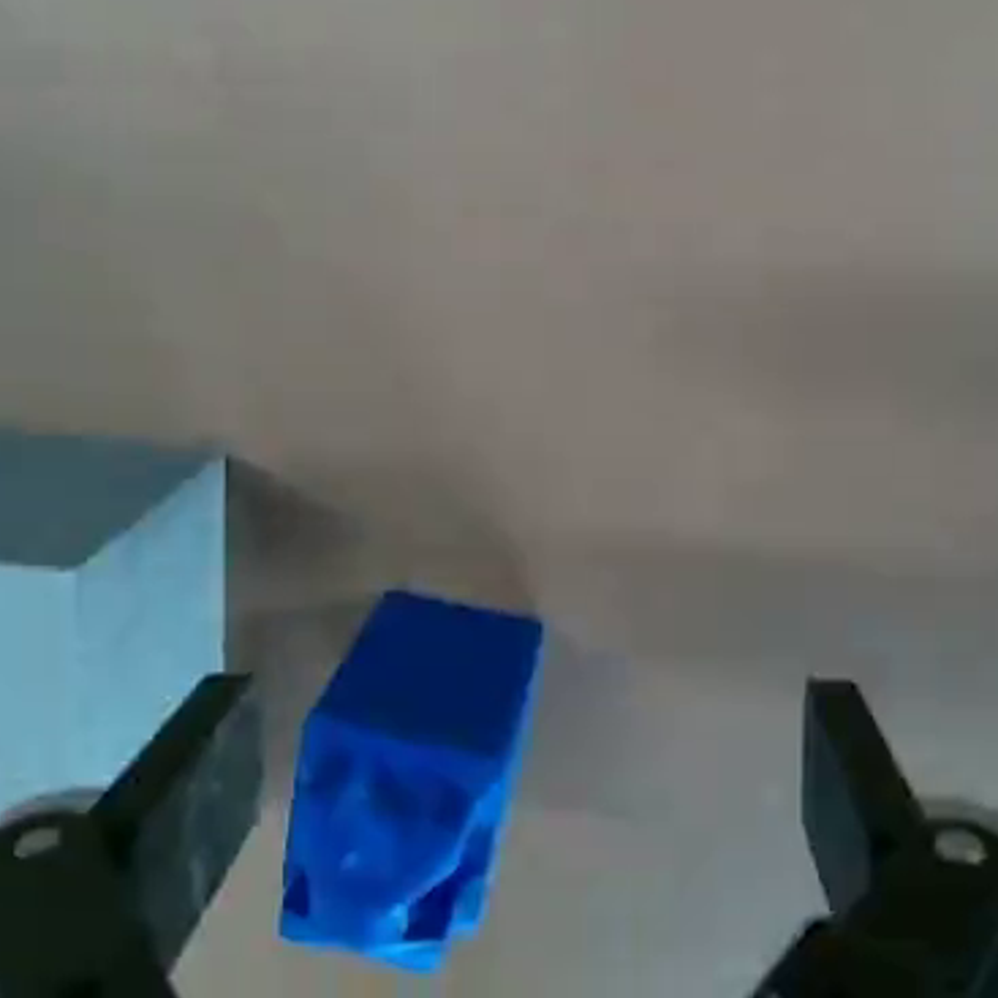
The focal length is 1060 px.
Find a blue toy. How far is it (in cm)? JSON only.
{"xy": [414, 735], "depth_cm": 22.7}
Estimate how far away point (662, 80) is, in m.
0.260
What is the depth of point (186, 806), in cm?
11.8
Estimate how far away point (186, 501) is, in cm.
26.3
